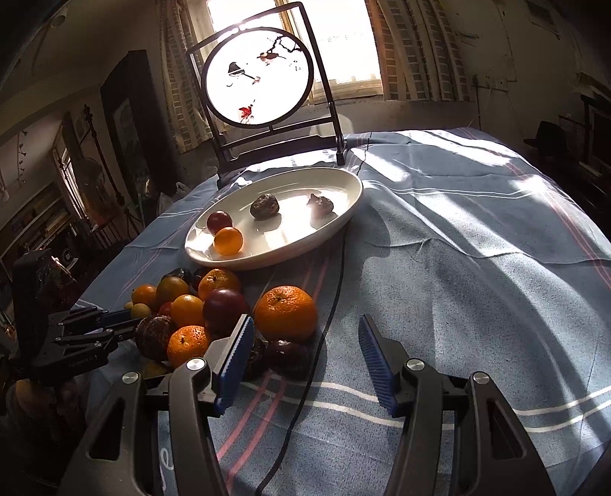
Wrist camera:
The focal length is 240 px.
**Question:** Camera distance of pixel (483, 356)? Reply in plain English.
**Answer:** 0.111 m.

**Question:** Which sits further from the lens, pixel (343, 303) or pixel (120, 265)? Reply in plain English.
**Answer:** Pixel (120, 265), I'd say.

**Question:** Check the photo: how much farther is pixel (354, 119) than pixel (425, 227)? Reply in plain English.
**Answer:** 0.848 m farther.

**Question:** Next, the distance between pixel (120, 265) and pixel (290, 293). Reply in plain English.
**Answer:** I get 0.449 m.

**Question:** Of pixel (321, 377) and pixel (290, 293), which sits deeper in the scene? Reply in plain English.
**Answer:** Pixel (290, 293) lies farther out.

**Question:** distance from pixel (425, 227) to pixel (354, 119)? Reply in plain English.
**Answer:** I get 1.113 m.

